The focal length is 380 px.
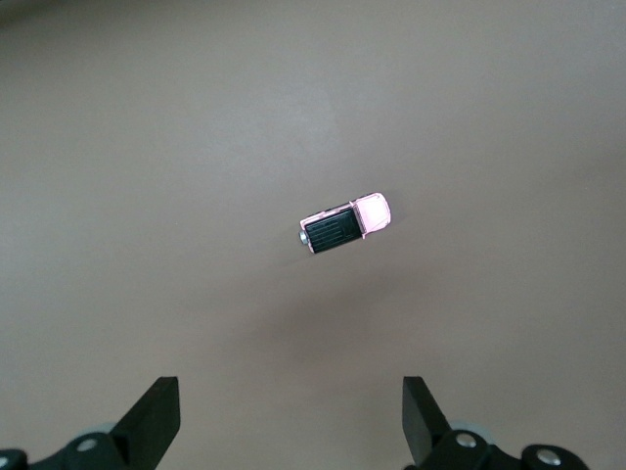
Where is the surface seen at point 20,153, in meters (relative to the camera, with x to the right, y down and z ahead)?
(-0.423, -0.123, 0.537)

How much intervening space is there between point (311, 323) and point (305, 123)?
0.297 m

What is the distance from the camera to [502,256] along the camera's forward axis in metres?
0.571

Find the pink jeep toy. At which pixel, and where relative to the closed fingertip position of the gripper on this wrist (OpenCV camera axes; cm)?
(344, 226), offset (5.0, -8.0, 36.6)

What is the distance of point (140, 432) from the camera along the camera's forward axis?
119mm

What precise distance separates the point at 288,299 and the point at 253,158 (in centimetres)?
21.5

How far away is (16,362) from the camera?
1.923 feet

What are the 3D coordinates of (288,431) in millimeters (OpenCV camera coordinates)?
(-45, 311, 611)

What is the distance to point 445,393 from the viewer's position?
605mm

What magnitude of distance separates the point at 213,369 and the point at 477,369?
41.8 cm

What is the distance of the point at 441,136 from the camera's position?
0.543 m

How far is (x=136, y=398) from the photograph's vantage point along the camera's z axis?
0.598 metres

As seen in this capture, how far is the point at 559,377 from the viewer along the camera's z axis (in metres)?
0.604

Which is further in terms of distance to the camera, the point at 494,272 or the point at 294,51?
the point at 494,272

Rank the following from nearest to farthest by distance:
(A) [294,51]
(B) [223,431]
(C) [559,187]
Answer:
(A) [294,51]
(C) [559,187]
(B) [223,431]

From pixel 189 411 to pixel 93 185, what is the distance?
1.240ft

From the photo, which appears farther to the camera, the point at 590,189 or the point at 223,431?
the point at 223,431

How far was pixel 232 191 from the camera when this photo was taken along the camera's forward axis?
0.550m
